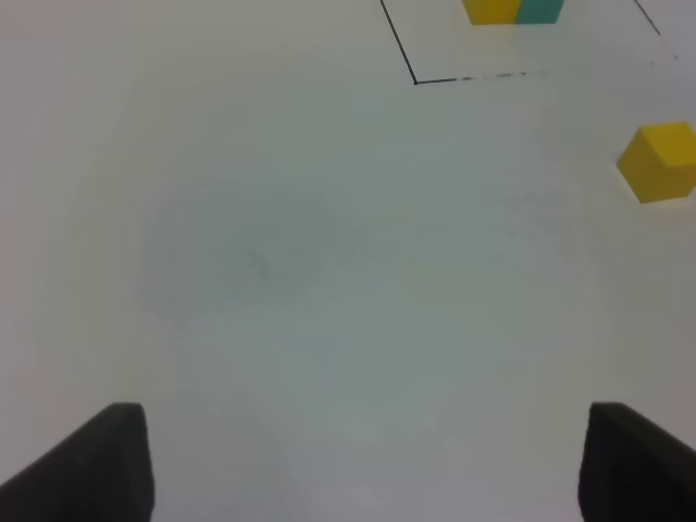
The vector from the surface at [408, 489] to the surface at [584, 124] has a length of 31 cm.
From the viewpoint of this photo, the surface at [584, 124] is 50 cm away.
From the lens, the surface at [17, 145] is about 44 cm away.
